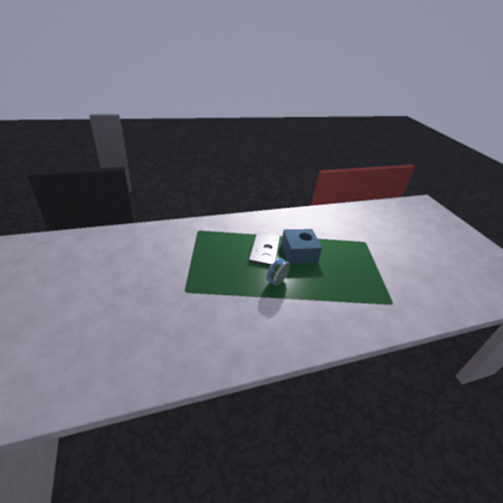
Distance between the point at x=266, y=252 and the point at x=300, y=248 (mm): 122
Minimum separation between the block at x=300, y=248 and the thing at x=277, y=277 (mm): 58
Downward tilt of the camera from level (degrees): 39
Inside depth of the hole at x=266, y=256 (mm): 5
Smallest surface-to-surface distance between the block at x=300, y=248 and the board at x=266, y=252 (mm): 11
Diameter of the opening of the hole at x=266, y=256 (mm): 36
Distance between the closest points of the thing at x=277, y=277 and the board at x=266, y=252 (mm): 36
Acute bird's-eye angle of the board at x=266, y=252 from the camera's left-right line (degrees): 80
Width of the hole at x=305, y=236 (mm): 48
